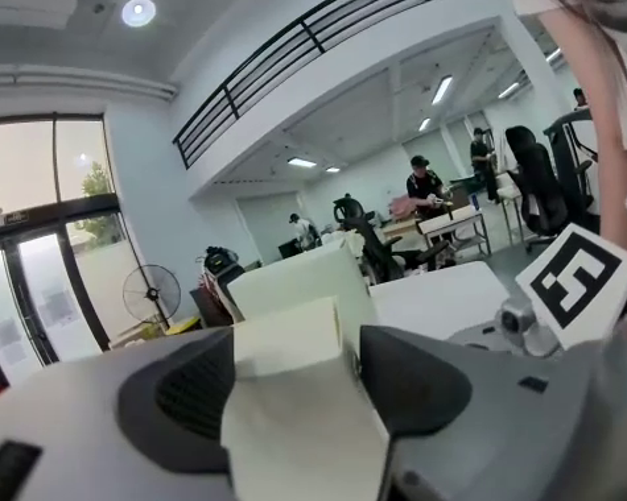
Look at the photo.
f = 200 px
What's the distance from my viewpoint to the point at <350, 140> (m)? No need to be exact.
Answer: 4.47m
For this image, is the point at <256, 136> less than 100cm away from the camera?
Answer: No
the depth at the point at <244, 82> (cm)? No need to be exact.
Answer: 227cm
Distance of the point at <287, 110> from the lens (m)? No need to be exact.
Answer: 2.07m
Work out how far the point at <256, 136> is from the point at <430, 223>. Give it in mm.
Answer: 2502mm
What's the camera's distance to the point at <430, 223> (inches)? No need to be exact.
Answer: 88in
